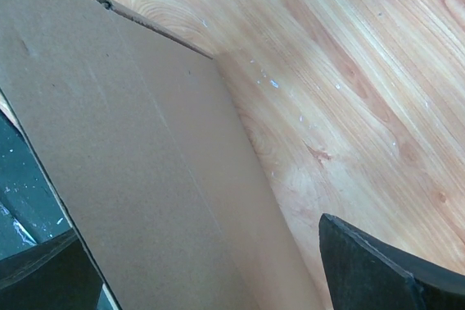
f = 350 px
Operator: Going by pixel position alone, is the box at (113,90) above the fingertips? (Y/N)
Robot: Y
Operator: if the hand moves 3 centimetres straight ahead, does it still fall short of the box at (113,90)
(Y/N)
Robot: N
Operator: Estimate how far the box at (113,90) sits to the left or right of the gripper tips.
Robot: left by 0.028 metres
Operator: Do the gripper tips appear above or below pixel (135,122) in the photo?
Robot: below
